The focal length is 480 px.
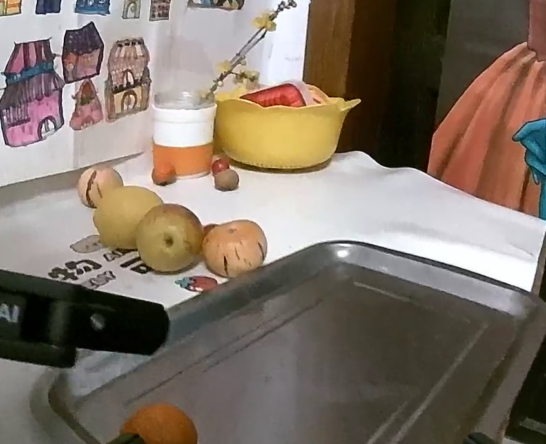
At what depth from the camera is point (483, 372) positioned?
0.263 meters

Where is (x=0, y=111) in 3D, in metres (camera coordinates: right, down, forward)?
(-0.281, -0.129, 0.439)

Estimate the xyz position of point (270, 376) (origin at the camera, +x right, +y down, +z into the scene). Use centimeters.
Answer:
(-0.2, 8.6, 26.1)

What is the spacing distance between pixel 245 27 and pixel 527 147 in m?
0.565

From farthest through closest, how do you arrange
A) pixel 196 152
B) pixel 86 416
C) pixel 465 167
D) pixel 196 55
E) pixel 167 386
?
pixel 465 167, pixel 196 55, pixel 196 152, pixel 167 386, pixel 86 416

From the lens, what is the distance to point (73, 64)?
0.491 m

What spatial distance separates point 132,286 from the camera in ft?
1.164

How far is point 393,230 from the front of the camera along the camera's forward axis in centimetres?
49.2

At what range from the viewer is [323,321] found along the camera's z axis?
12.52 inches

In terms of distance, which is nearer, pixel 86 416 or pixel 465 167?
pixel 86 416

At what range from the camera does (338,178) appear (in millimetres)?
670

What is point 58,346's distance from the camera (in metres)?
0.104

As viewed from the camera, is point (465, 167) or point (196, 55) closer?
point (196, 55)

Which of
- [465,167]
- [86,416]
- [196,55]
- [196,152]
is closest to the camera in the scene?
[86,416]

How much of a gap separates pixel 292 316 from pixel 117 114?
0.384 m

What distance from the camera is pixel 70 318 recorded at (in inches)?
4.20

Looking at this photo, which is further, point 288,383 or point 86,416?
point 288,383

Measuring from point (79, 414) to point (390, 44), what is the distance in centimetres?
87.7

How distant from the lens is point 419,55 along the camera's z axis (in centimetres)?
90.3

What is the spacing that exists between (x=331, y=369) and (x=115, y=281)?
0.187 m

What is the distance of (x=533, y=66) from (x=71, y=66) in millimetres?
778

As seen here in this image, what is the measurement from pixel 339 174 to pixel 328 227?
0.213 meters

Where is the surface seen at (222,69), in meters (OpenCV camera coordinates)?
(-0.067, -0.203, 0.615)
